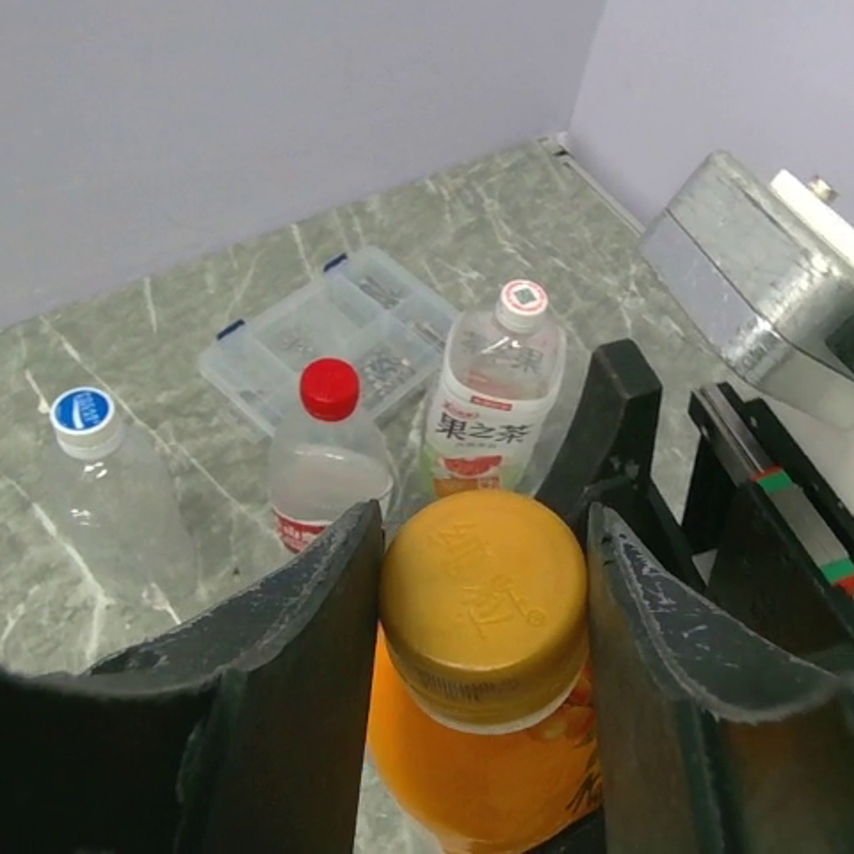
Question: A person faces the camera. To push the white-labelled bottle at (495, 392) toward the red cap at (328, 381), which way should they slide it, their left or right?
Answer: right

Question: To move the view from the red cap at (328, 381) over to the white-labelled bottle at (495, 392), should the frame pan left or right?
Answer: right

